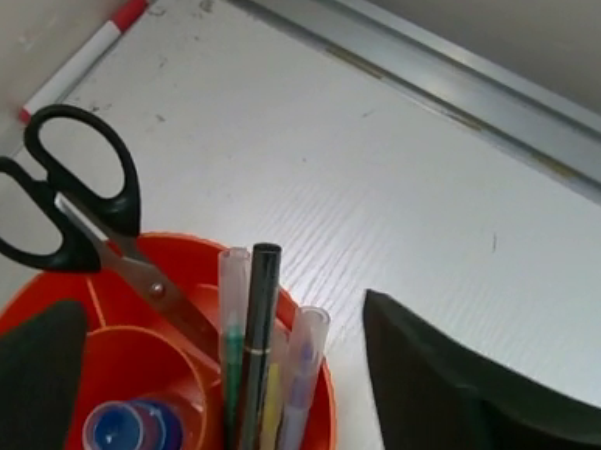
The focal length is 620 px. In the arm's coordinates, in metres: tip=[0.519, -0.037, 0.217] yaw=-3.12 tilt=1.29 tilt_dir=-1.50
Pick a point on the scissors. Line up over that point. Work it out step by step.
Scissors: at (84, 253)
Going straight down, the gripper lands at: (260, 361)
Gap right in the picture ≈ -0.072 m
Gap up in the picture ≈ 0.048 m
Picture right, in the arm's axes = (cos(yaw), sin(yaw)) = (cos(-3.12), sin(-3.12)) = (-1.000, -0.022)
Picture up, in the arm's axes = (-sin(yaw), cos(yaw)) = (0.022, -1.000)
Move = gap right × picture right + gap up × picture up = -0.072 × (-1.000, -0.022) + 0.048 × (0.022, -1.000) = (0.073, -0.046) m
Target = tip + move = (0.519, -0.037) + (0.073, -0.046) = (0.592, -0.083) m
Length of the move = √(0.073² + (-0.046)²) = 0.086 m
Lined up already (within 0.02 m)? 0.086 ≥ 0.02, so no
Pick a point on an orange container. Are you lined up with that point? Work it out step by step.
Orange container: at (137, 357)
Going straight down, the gripper lands at: (260, 361)
Gap right in the picture ≈ -0.047 m
Gap up in the picture ≈ 0.006 m
Picture right, in the arm's axes = (cos(yaw), sin(yaw)) = (cos(-3.12), sin(-3.12)) = (-1.000, -0.022)
Picture up, in the arm's axes = (-sin(yaw), cos(yaw)) = (0.022, -1.000)
Move = gap right × picture right + gap up × picture up = -0.047 × (-1.000, -0.022) + 0.006 × (0.022, -1.000) = (0.047, -0.005) m
Target = tip + move = (0.519, -0.037) + (0.047, -0.005) = (0.566, -0.042) m
Length of the move = √(0.047² + (-0.005)²) = 0.047 m
Lined up (within 0.02 m)? 0.047 ≥ 0.02, so no
